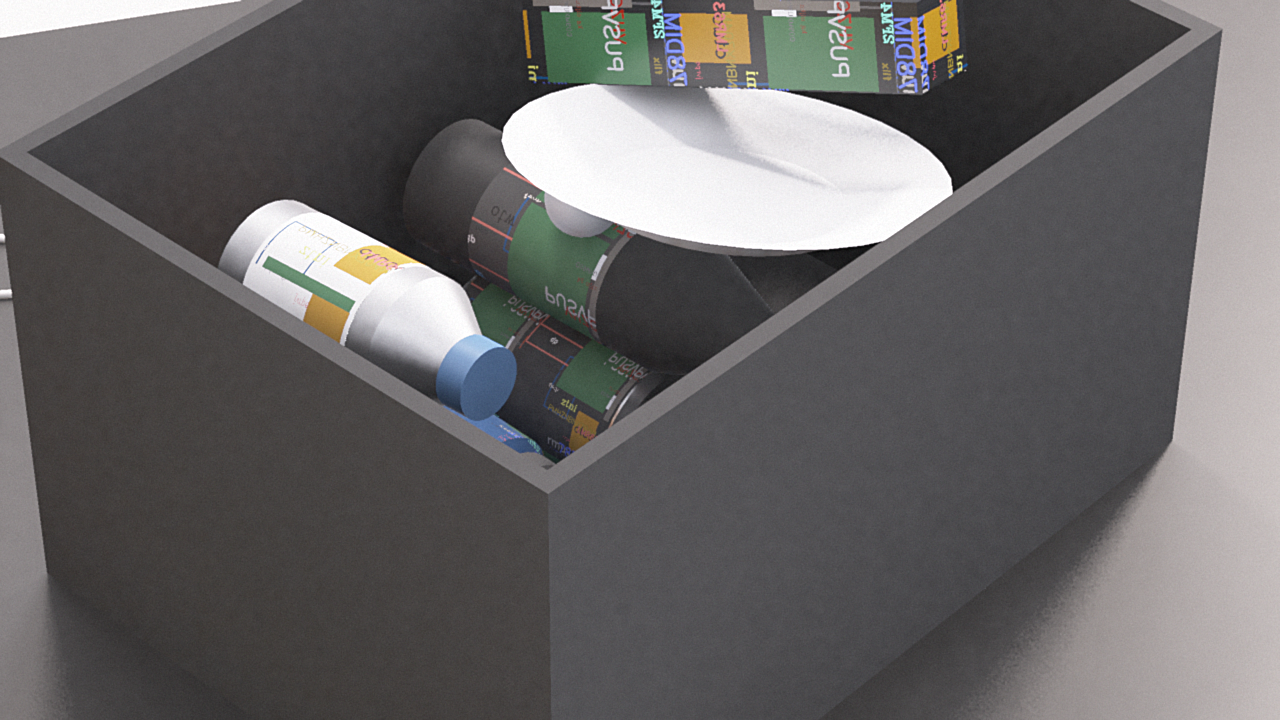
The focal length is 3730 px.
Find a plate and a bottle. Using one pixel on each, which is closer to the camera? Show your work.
Plate: pixel (725, 167), depth ~ 155.1 cm
Bottle: pixel (373, 304), depth ~ 140.1 cm
Comparison: 140.1 < 155.1
Answer: bottle
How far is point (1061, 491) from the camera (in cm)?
160.4
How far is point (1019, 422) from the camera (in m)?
1.55
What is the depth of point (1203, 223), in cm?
179.5
